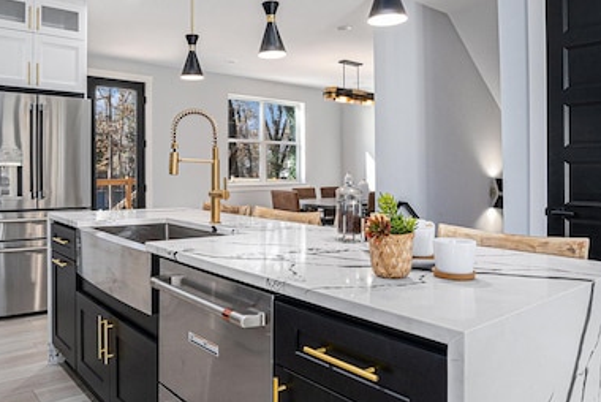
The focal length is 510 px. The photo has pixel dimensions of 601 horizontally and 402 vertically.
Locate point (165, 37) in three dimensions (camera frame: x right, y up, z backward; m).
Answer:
(-1.49, 1.81, -5.31)

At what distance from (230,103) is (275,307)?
6.78 metres

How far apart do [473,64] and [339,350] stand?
4728mm

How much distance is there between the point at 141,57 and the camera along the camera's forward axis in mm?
6187

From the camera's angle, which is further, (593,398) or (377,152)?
(377,152)

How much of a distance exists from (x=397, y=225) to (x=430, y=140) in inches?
134

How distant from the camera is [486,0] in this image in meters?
4.58

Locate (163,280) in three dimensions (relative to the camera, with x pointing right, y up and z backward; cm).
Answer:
(-48, -28, -174)

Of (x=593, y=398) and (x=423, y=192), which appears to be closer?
(x=593, y=398)

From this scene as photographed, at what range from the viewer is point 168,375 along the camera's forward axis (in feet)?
5.80

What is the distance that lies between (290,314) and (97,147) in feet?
18.4

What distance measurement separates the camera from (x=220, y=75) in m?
7.44

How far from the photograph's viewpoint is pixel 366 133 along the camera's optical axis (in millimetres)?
9386

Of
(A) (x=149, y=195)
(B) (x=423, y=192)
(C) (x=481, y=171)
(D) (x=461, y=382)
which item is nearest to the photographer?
(D) (x=461, y=382)

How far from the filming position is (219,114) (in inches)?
293

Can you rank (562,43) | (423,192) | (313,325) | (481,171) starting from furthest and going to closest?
(481,171) > (423,192) > (562,43) > (313,325)

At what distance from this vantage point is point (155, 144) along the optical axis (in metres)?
6.59

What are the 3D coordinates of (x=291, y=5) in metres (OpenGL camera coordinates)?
(-0.09, 1.77, -4.50)

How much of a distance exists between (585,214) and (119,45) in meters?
4.79

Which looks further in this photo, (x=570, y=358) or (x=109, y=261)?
(x=109, y=261)

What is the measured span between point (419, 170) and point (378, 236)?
3272 mm

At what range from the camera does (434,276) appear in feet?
4.68

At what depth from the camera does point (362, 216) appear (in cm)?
196
